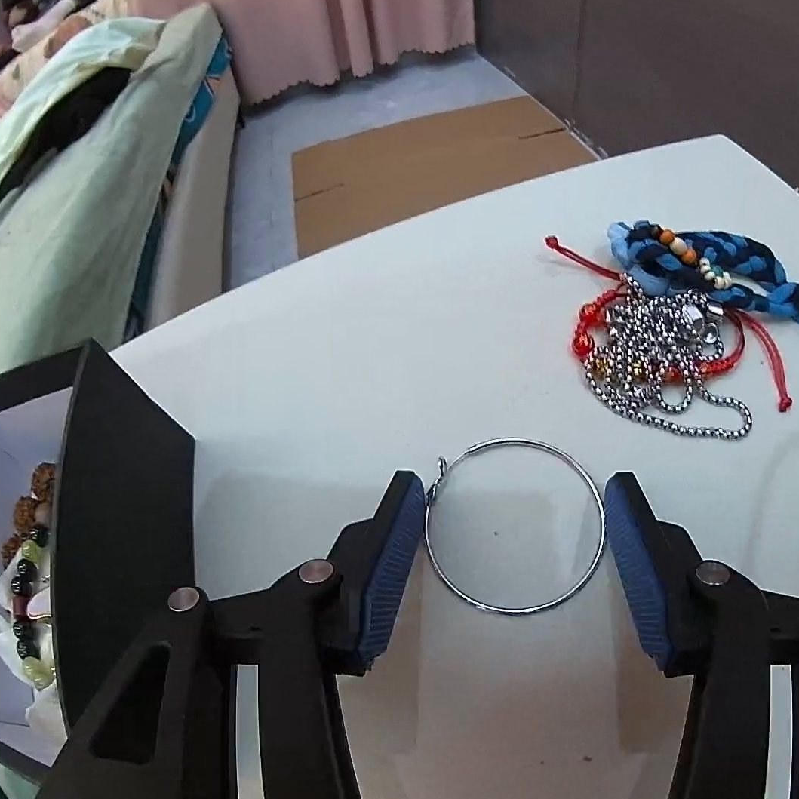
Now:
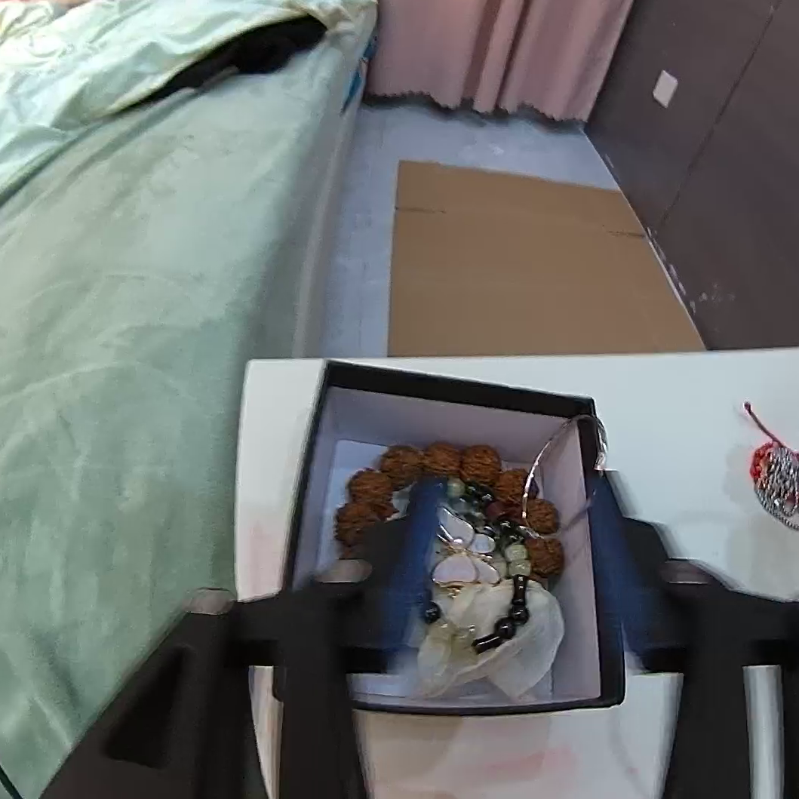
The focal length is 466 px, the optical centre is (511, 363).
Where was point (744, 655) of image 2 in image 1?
on the gripper
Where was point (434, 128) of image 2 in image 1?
[322, 110]
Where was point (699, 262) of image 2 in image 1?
[624, 131]
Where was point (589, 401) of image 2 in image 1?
[87, 342]
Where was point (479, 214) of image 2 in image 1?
[379, 172]
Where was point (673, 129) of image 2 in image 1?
[550, 10]
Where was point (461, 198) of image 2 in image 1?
[358, 164]
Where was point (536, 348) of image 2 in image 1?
hidden
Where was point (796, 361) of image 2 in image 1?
[670, 158]
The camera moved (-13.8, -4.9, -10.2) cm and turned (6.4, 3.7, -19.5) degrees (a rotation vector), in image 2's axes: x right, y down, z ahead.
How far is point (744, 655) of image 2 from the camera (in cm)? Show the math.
Match in image 1: it moves with the camera, so can't triangulate
Depth by eye ≈ 5.5 cm
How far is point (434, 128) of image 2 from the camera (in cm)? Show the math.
Match in image 1: (322, 110)
Lens distortion: too large to triangulate
Depth by eye ≈ 132.4 cm
